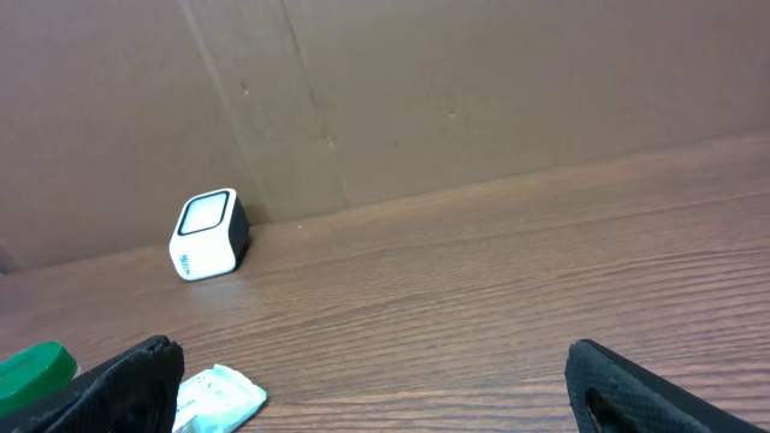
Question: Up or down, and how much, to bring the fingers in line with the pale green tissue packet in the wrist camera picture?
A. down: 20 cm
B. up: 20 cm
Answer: A.

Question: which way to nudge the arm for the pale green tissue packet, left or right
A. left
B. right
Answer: A.

